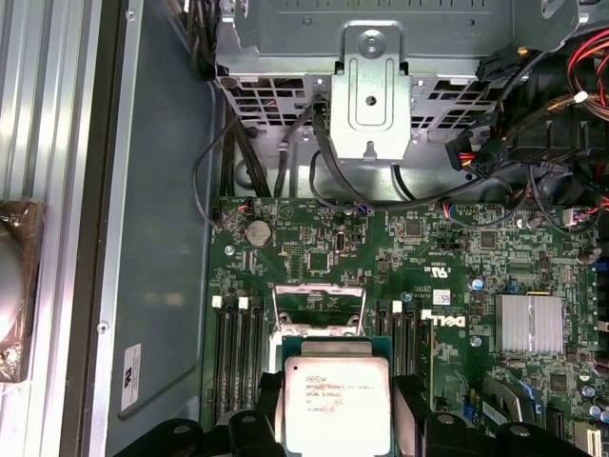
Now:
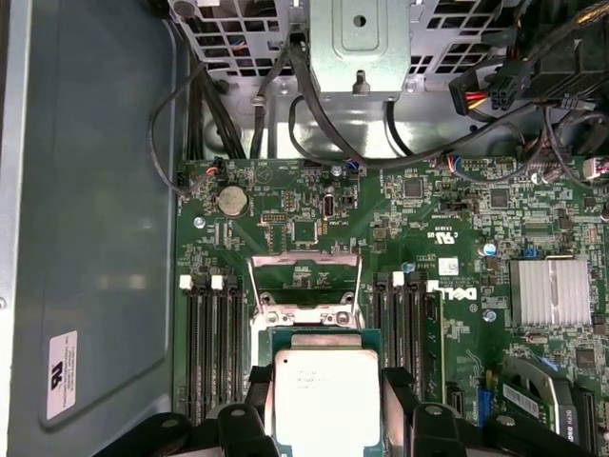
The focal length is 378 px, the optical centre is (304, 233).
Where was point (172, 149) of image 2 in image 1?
[209, 186]
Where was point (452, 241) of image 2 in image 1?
[445, 275]
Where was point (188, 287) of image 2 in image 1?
[219, 305]
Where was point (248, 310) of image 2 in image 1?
[268, 327]
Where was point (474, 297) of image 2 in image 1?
[463, 325]
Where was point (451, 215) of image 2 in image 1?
[445, 253]
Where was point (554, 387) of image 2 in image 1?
[520, 406]
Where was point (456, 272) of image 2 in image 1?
[448, 302]
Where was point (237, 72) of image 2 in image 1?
[266, 122]
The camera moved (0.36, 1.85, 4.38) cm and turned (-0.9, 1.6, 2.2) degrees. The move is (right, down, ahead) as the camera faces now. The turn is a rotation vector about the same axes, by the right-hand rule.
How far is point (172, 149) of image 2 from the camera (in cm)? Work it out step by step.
Same point in image 1: (209, 186)
Lens distortion: small
Corrected for the turn = (209, 186) rotated by (0.9, -1.6, -2.2) degrees = (196, 184)
Parallax in y = 184 - 149 = 35 px
Pixels from centre = 184 - 233 = -49 px
Depth = (focal length * move down - pixels from centre * move ahead) / parallax = (378 * 1.85 - (-49) * 4.38) / 35 = (699.3 - (-214.62)) / 35 = 913.92 / 35 = 26.1 cm
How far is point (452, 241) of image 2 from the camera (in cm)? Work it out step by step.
Same point in image 1: (445, 275)
Lens distortion: small
Corrected for the turn = (445, 275) rotated by (0.9, -1.6, -2.2) degrees = (434, 263)
Parallax in y = 263 - 241 = 22 px
Pixels from centre = 263 - 233 = 30 px
Depth = (focal length * move down - pixels from centre * move ahead) / parallax = (378 * 1.85 - 30 * 4.38) / 22 = (699.3 - 131.4) / 22 = 567.9 / 22 = 25.8 cm
